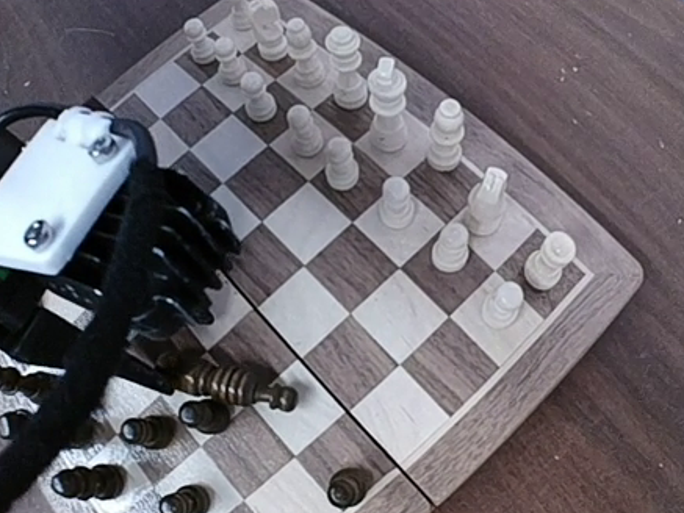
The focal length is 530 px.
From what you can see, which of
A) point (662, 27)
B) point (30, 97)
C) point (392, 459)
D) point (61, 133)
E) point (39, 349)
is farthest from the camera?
point (30, 97)

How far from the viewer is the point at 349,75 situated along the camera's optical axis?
0.249 meters

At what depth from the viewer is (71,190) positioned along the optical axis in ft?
0.364

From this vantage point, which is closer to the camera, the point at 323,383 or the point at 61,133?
the point at 61,133

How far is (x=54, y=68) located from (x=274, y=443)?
0.318m

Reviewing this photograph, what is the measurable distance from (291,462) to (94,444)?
96 millimetres

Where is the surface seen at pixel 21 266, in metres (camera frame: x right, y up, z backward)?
(-0.073, -0.001, -0.106)

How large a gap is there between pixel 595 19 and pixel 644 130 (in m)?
0.089

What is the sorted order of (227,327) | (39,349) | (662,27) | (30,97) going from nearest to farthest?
(39,349) → (227,327) → (662,27) → (30,97)

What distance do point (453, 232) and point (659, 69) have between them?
21.2 cm

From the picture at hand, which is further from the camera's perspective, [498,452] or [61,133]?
[498,452]

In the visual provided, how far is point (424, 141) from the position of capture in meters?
0.255

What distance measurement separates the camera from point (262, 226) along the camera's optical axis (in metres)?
0.247

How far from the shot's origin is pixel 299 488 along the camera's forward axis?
0.205m

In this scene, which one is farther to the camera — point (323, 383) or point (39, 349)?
point (323, 383)

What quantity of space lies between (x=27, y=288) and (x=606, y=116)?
0.300 metres

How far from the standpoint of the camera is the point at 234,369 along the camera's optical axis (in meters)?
0.211

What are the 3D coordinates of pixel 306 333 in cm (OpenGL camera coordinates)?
(-1.5, -3.3, -22.7)

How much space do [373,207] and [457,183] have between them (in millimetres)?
42

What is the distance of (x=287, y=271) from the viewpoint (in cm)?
23.8

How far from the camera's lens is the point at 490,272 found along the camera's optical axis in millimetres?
229

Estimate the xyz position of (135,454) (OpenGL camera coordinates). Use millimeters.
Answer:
(-93, -89, -216)

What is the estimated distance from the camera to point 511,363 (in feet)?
0.703
